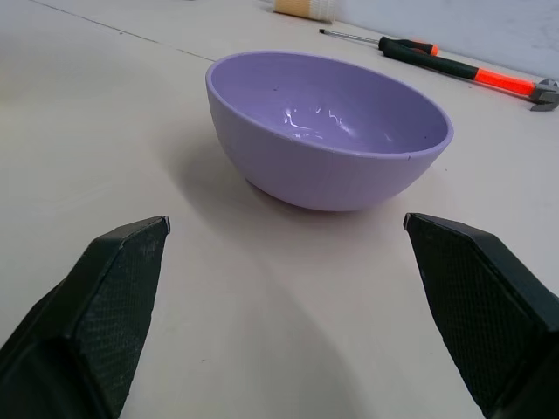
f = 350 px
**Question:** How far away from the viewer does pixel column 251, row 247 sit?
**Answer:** Close to 0.168 meters.

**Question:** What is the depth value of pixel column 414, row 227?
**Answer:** The camera is 0.097 meters from pixel column 414, row 227.

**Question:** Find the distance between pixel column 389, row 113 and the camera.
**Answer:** About 0.232 meters.

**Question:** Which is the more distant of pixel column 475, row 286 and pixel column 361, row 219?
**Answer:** Pixel column 361, row 219 sits farther back.

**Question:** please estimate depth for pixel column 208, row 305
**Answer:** Close to 0.140 meters.

